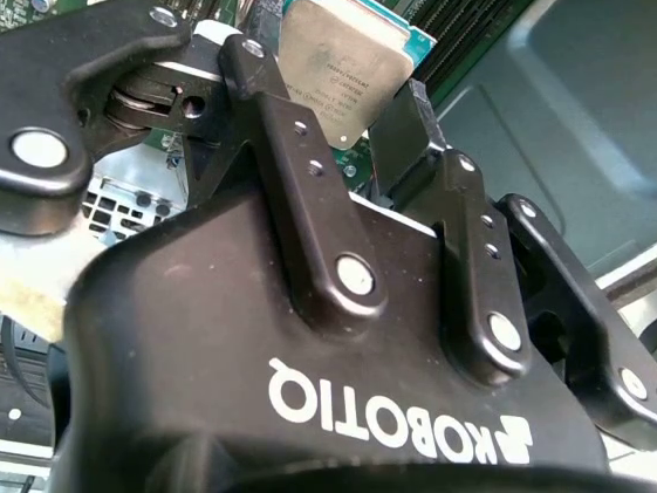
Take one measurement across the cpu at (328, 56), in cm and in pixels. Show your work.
Actual size ≈ 3.8 cm
Opposite edges: (281, 26), (391, 97)
Size in the image = √((391 − 281)² + (97 − 26)²) = 131 px
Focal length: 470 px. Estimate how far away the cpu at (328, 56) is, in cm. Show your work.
Distance = focal length × actual size / size in the image = 470 × 3.8 / 131 = 13.6 cm
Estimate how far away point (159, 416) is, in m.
0.046
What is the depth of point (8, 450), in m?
0.245
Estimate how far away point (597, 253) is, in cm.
15.8
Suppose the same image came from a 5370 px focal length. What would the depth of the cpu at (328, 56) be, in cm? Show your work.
Distance = focal length × actual size / size in the image = 5370 × 3.8 / 131 = 155.8 cm
